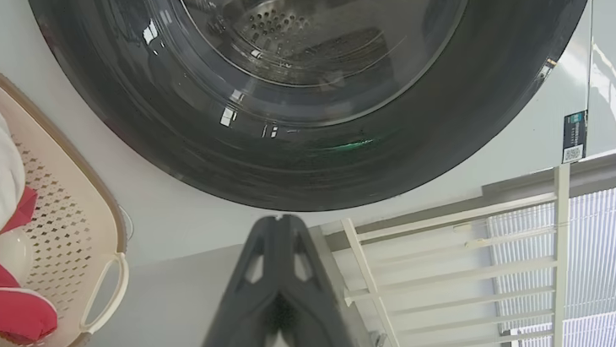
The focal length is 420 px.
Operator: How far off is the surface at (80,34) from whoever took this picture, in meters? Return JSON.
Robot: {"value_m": 0.370}
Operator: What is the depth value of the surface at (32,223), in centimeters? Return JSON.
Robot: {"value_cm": 51.8}
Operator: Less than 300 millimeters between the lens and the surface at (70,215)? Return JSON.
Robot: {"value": false}
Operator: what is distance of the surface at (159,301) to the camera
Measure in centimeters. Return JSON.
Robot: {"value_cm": 78.2}
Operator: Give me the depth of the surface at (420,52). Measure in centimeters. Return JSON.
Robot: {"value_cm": 40.6}
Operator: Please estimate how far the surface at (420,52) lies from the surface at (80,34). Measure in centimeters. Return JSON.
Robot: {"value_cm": 32.9}
